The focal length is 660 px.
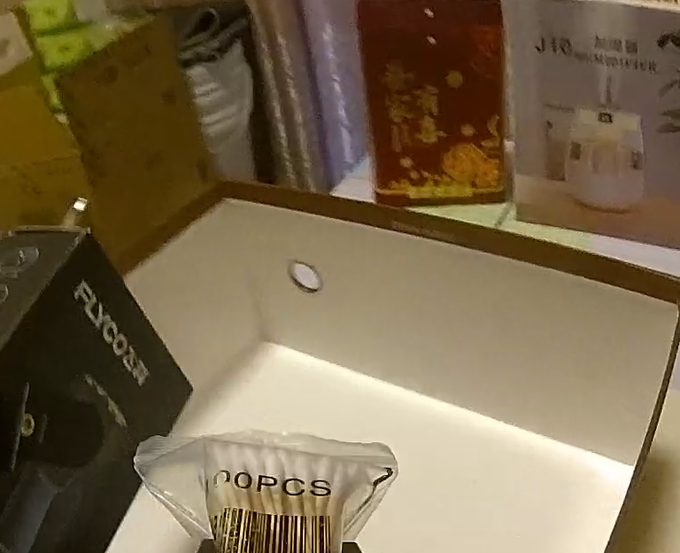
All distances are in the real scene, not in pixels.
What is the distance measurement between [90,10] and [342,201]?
106.7cm

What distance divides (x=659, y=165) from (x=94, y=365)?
0.39 metres

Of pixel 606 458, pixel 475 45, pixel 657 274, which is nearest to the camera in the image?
pixel 657 274

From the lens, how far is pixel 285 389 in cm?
37.8

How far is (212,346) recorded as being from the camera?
37.6cm

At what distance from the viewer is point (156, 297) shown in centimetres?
32.8

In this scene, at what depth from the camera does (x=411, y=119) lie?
486 mm

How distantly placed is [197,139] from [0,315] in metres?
1.21

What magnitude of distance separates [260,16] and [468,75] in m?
1.11

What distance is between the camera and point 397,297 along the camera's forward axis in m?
0.33

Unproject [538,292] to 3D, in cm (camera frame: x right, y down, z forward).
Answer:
(8.7, 0.5, 28.1)

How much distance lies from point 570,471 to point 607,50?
0.868 feet

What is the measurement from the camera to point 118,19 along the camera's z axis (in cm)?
116.8

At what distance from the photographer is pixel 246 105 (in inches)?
56.28

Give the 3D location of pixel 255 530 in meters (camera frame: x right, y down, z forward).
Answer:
(-0.017, 0.050, 0.125)

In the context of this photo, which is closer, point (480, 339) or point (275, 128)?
point (480, 339)

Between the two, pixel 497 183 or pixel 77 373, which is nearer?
pixel 77 373

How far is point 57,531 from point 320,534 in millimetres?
104

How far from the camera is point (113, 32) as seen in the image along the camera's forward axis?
113.7cm

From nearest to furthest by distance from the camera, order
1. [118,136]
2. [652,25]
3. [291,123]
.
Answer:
[652,25], [118,136], [291,123]

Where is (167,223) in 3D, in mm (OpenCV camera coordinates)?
(-86, -28, 328)

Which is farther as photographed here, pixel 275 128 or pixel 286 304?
pixel 275 128

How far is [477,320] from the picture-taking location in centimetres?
31.0
